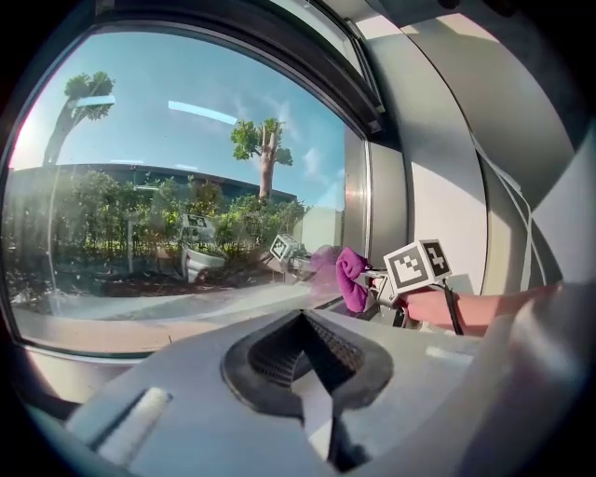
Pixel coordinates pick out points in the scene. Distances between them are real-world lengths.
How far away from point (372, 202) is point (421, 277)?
0.36 meters

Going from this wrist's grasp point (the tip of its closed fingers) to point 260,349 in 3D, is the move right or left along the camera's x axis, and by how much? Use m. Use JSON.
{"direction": "left", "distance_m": 0.029}

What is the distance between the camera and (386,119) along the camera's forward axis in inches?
15.24

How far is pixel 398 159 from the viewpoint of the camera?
0.39m

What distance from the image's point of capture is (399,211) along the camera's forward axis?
0.40m

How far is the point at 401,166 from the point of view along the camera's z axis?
0.38 metres

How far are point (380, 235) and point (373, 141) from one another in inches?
14.12

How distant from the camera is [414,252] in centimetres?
16.8

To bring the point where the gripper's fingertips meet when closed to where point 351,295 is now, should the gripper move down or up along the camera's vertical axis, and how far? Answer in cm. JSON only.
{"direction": "down", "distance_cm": 7.1}

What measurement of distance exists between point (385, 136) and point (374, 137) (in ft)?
0.13

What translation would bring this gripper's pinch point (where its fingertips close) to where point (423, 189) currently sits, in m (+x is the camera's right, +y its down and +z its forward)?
(0.388, -0.218, 0.249)

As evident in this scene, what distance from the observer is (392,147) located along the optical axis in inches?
15.47

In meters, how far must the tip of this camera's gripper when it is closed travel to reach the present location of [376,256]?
0.42

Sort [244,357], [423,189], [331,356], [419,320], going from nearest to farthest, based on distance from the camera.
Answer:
[244,357]
[331,356]
[419,320]
[423,189]

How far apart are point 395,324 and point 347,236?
32.1 centimetres

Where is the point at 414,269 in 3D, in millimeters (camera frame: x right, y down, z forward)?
(160, 42, 165)

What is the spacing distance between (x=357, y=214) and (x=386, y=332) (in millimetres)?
464

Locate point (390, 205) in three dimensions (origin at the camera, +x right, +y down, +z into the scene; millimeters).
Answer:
(298, -116, 417)

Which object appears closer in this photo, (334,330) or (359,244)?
(334,330)

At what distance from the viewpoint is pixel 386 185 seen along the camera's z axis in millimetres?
422

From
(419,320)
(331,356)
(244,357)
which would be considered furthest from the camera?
(419,320)

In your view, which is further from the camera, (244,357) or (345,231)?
(345,231)

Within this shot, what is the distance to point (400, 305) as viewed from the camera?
19.3cm

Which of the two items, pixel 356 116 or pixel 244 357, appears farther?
pixel 356 116

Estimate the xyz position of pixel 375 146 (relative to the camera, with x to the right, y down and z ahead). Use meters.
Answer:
(0.277, -0.348, 0.432)

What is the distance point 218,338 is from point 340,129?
572 millimetres

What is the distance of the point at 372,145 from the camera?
440 millimetres
